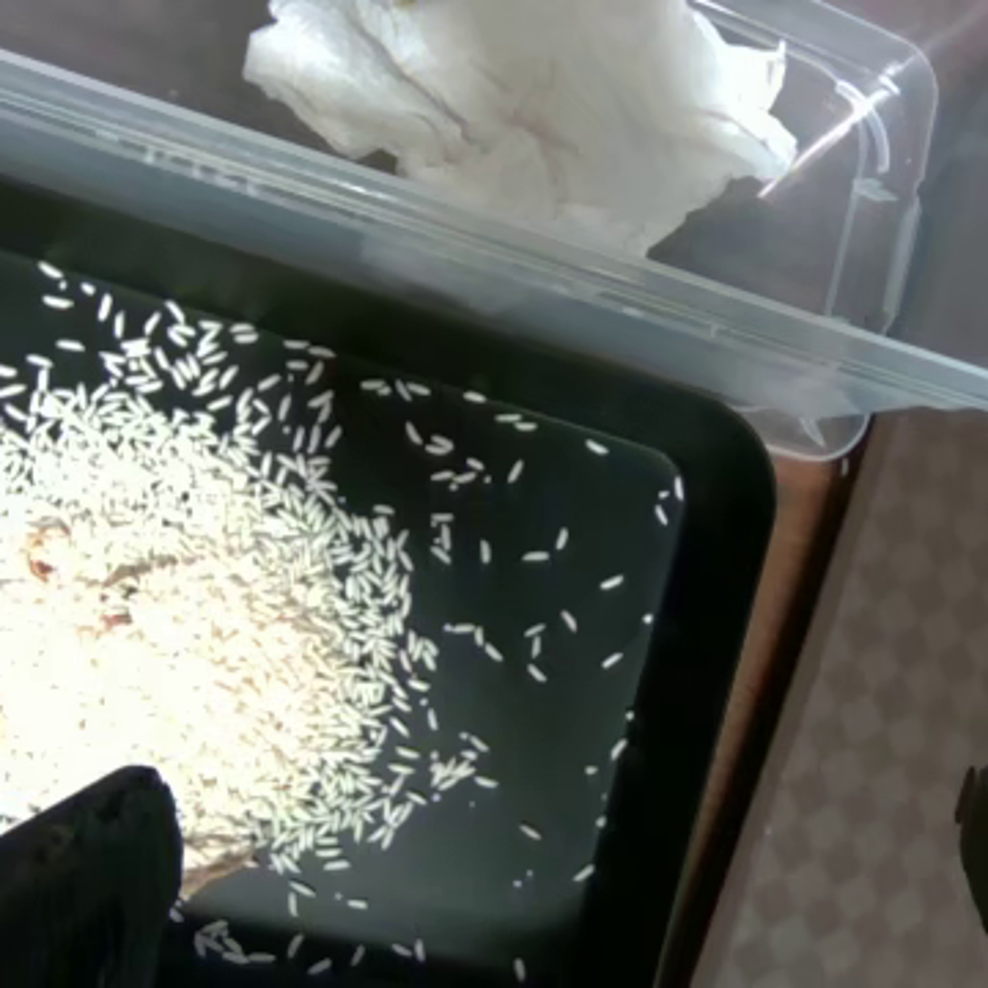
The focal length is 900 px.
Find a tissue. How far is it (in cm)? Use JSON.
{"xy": [572, 111], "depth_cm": 23.5}
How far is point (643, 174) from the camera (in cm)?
24.2
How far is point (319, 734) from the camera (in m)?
0.244
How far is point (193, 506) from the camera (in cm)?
23.8
